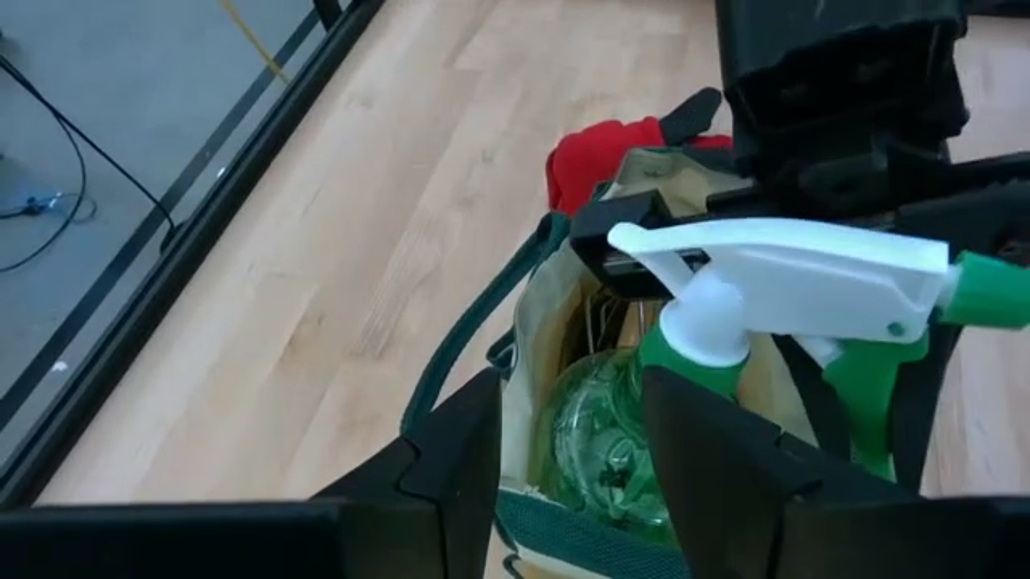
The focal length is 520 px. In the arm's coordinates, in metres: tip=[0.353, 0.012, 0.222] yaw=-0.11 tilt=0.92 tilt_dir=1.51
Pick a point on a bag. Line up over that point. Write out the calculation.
Bag: at (570, 546)
Spot straight below the gripper: (565, 491)
Gap right in the image ~ 0.001 m
Gap up in the image ~ -0.019 m
Image right, in the arm's axes = (cos(yaw), sin(yaw)) = (cos(-0.11), sin(-0.11)) = (0.994, -0.110)
Image up, in the arm's axes = (-sin(yaw), cos(yaw)) = (0.110, 0.994)
Move = gap right * image right + gap up * image up = 0.001 * (0.994, -0.110) + (-0.019) * (0.110, 0.994) = (-0.001, -0.019) m
Target = tip + move = (0.353, 0.012) + (-0.001, -0.019) = (0.352, -0.007) m
Length of the move = sqrt((-0.001)**2 + (-0.019)**2) = 0.019 m
Already lined up (within 0.02 m)? 0.019 < 0.02, so yes
